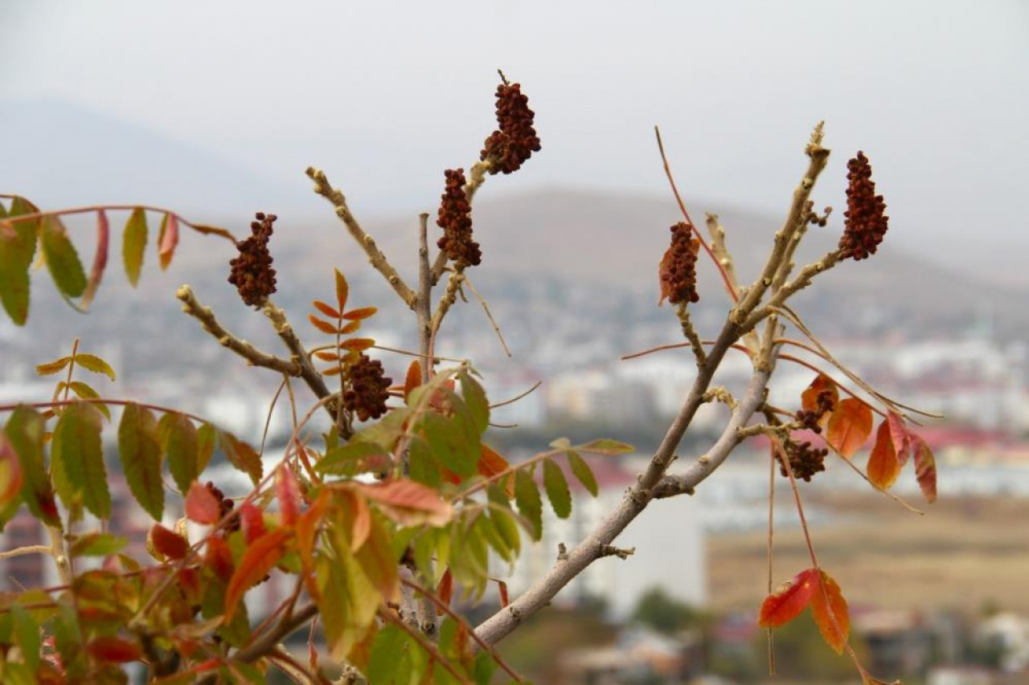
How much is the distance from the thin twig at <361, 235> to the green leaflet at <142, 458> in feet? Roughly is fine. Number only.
1
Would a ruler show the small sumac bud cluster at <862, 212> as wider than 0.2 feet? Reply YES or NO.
NO.
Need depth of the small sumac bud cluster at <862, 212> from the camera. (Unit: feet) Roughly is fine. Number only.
4
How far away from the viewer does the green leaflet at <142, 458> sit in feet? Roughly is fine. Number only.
4
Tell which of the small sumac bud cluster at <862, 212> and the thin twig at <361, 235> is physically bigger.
thin twig
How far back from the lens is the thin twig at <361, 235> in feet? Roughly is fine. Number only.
5
